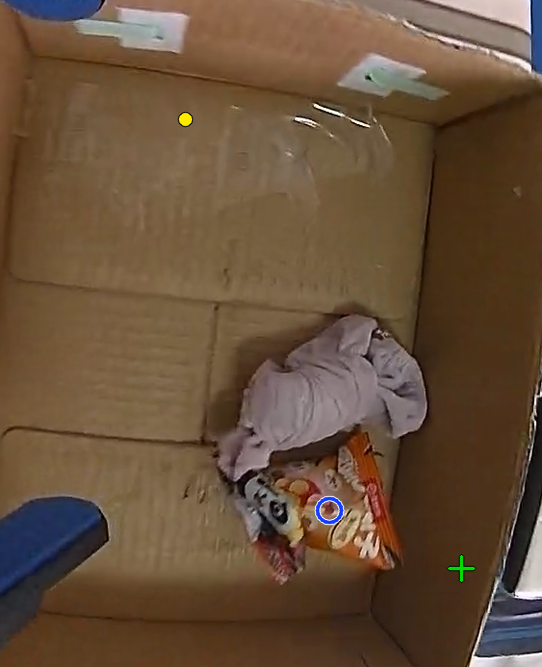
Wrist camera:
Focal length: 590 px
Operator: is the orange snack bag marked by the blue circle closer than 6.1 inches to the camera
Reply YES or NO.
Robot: NO
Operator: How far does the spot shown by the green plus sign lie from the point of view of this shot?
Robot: 11 inches
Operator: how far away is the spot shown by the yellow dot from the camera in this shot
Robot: 12 inches
